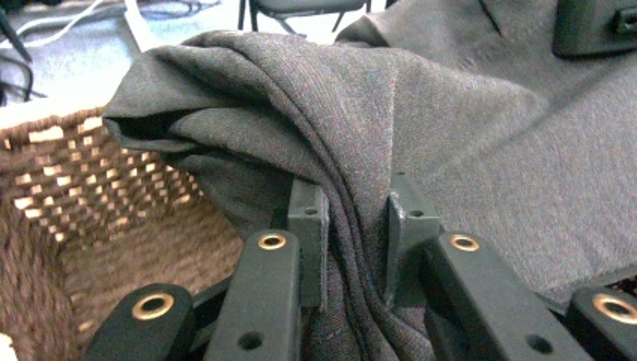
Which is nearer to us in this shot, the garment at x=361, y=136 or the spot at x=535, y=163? The garment at x=361, y=136
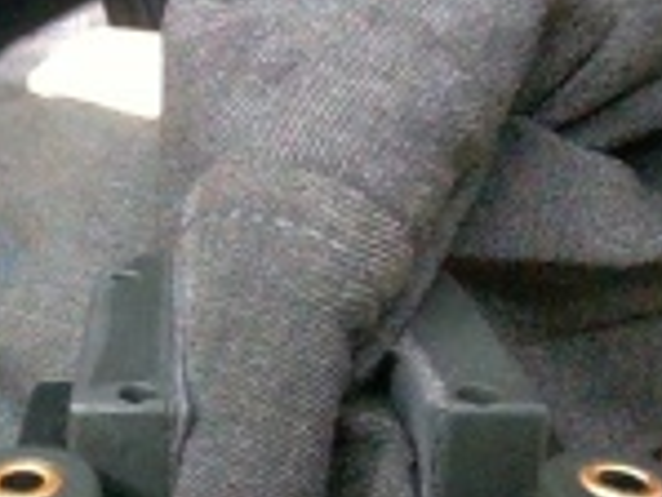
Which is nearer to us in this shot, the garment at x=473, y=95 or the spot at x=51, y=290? The garment at x=473, y=95
